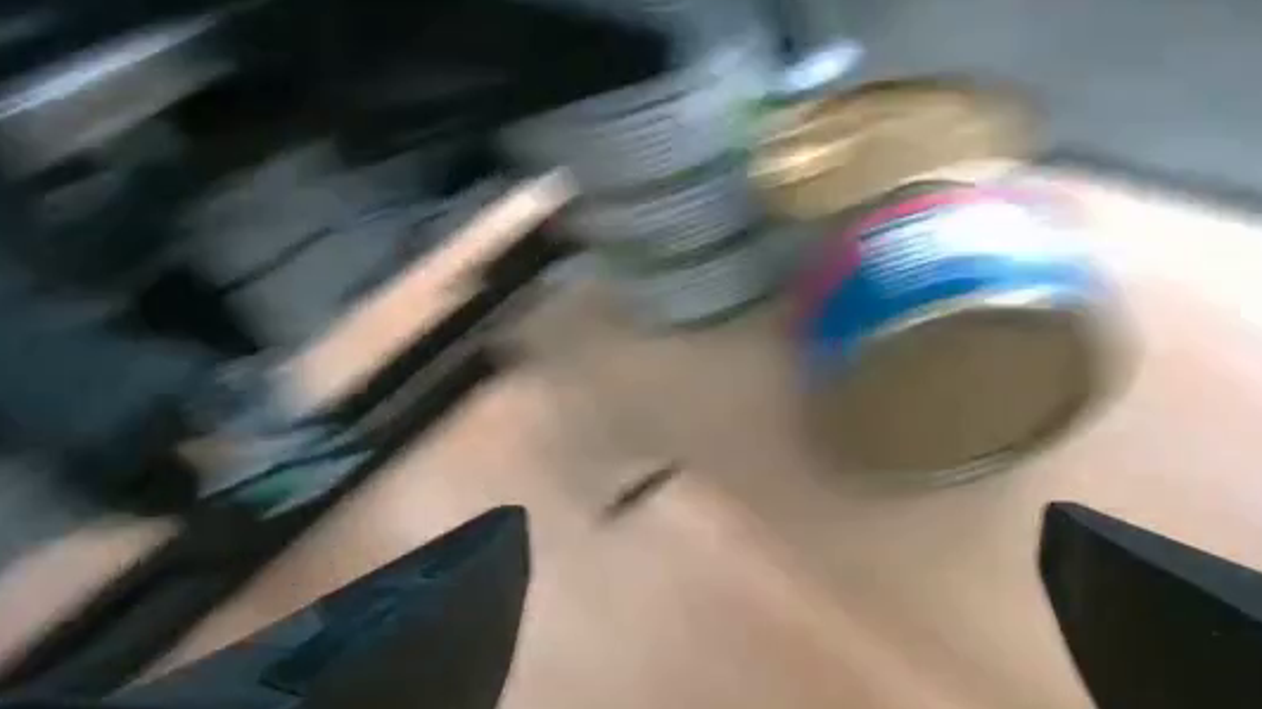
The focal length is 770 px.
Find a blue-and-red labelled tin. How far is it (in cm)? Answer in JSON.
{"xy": [950, 295], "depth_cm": 19.7}
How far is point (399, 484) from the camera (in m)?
0.500
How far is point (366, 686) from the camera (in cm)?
6.6
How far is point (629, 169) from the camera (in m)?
0.248
